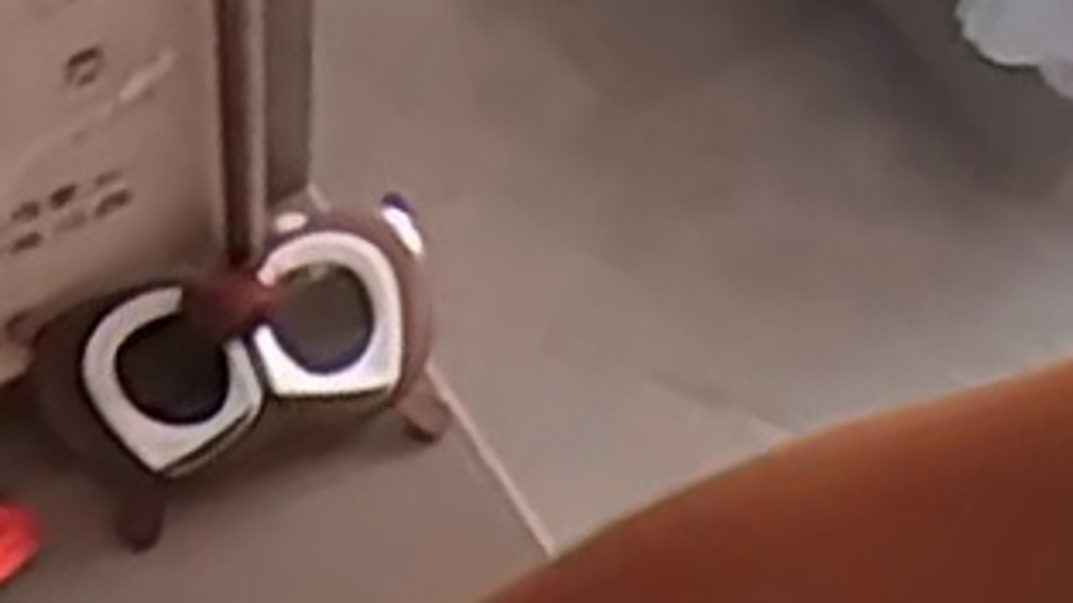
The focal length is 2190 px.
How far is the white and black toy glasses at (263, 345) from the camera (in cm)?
70.7
